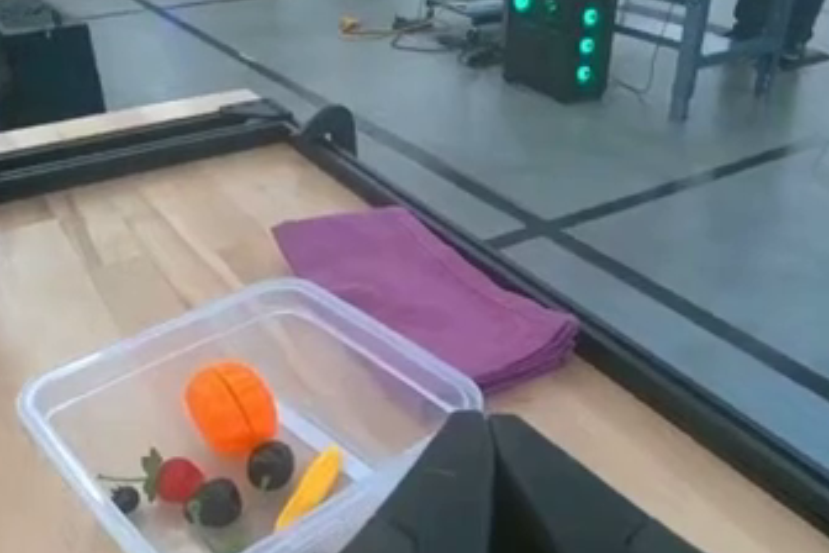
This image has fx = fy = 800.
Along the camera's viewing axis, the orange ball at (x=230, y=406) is 41.1 centimeters out.
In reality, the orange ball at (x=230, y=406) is 4.3 centimeters wide.
